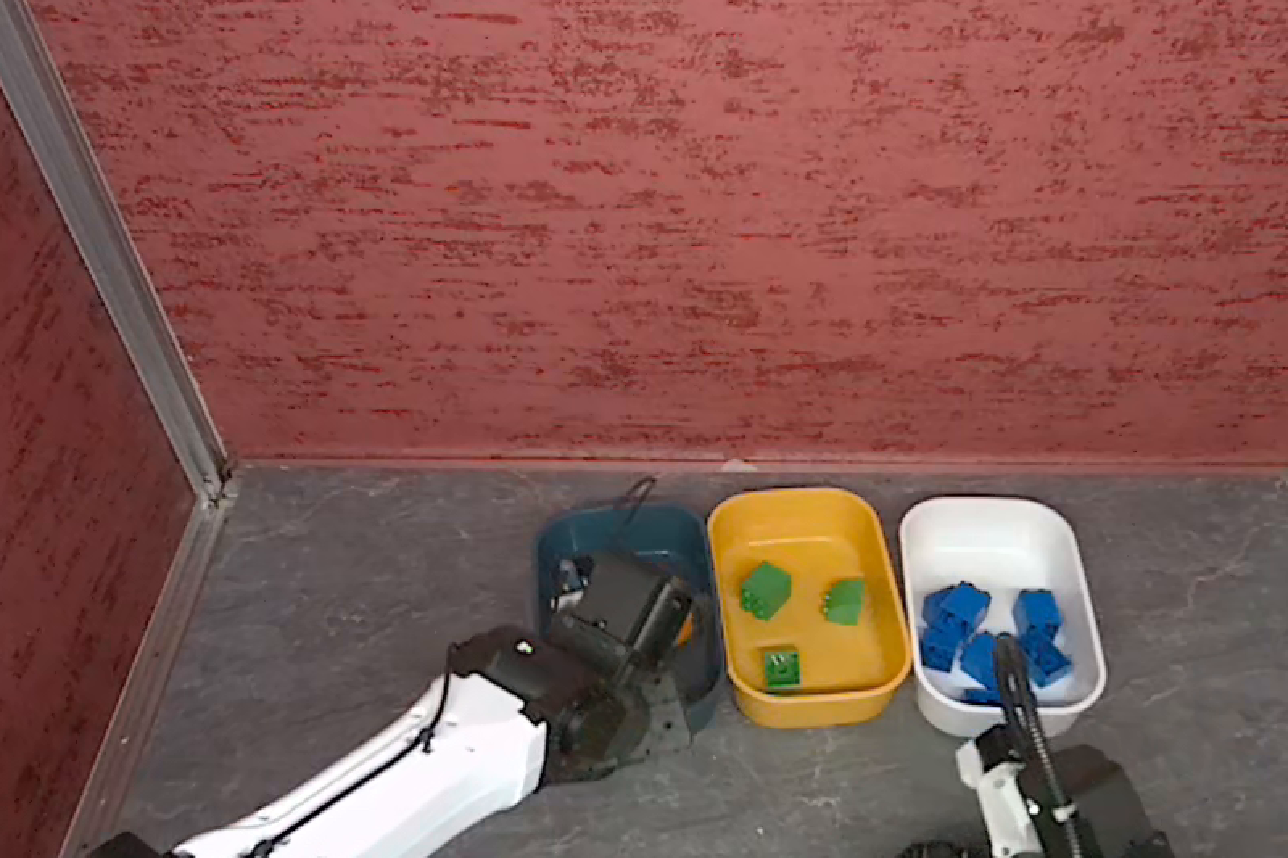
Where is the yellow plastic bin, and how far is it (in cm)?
(812, 578), 113.3 cm
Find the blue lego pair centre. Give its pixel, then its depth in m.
(949, 617), 1.049 m
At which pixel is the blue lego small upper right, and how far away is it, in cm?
(1037, 612), 108.9 cm
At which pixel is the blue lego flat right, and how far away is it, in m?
(941, 633), 1.066 m
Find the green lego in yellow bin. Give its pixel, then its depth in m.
(767, 589), 1.117 m
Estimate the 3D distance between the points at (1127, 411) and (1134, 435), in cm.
4.4
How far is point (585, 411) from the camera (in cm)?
121.7
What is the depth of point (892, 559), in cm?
107.7
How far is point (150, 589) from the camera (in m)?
1.192
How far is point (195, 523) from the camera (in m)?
1.260
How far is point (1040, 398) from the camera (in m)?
1.203
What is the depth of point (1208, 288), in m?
1.092
